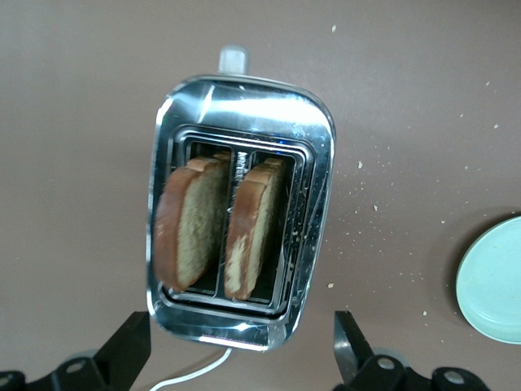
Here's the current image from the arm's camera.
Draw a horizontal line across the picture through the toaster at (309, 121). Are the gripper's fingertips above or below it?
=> below
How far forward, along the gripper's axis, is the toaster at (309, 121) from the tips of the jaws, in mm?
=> roughly 94 mm
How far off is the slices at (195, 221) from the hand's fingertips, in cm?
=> roughly 10.8 cm
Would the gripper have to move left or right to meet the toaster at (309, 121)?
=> right
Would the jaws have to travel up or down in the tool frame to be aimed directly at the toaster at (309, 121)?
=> up
